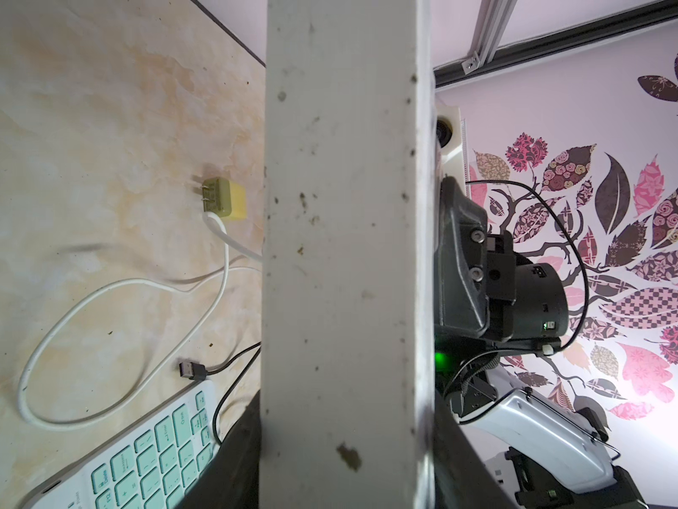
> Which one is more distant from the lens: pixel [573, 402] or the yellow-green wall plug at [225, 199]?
pixel [573, 402]
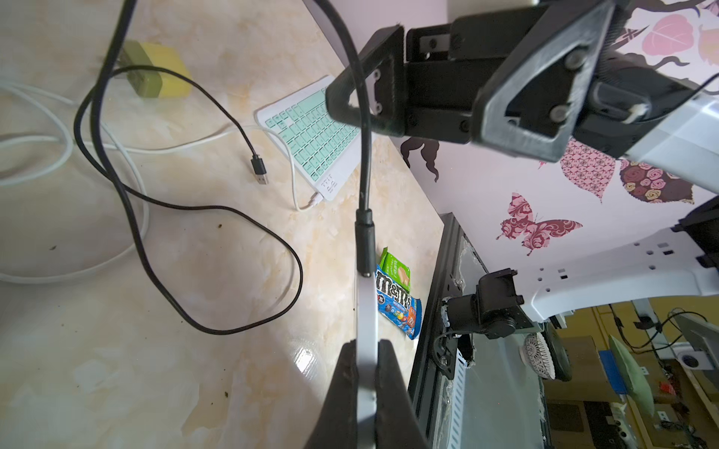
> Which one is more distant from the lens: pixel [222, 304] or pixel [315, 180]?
pixel [315, 180]
